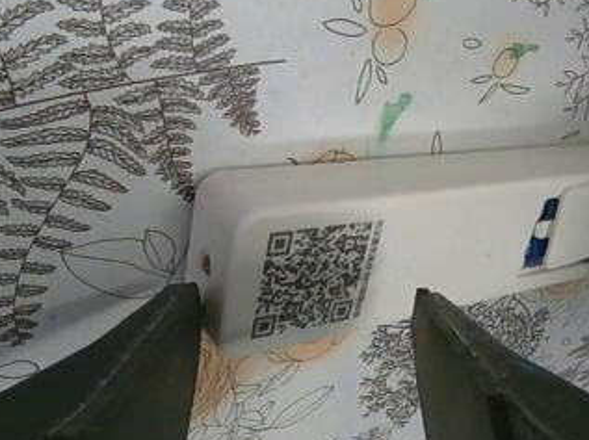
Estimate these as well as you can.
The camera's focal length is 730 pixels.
(1) Is the spot at (268, 62) more in the foreground than the spot at (281, 420)? Yes or no?
Solution: yes
(2) How far back from the lens is the spot at (324, 171)? [cm]
Solution: The range from the camera to the spot at (324, 171) is 16 cm.
(3) Roughly how far is the spot at (192, 249) from the spot at (281, 420) in the actual scene? [cm]
Solution: The spot at (192, 249) and the spot at (281, 420) are 7 cm apart.
